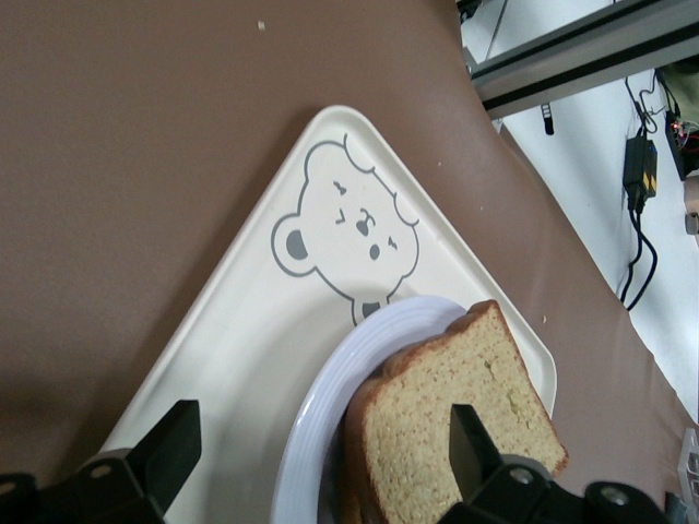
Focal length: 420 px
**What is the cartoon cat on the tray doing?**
The cartoon on the tray looks like a bear, not a cat, and it's just a drawing of a face with its eyes shut.

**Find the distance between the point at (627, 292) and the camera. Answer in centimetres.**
69.6 centimeters.

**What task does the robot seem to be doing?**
Picking up or placing sliced bread

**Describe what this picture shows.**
A black gripper is over a brown surface holding a white tray with a cartoon bear on it and a pale plate of sliced bread, with black cables and a metal bar off to the right.

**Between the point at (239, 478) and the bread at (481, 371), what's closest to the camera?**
The point at (239, 478).

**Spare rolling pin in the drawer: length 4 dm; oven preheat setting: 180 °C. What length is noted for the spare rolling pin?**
The spare rolling pin's length is noted as 4 dm.

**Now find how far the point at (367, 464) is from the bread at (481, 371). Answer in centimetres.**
9.2 centimeters.

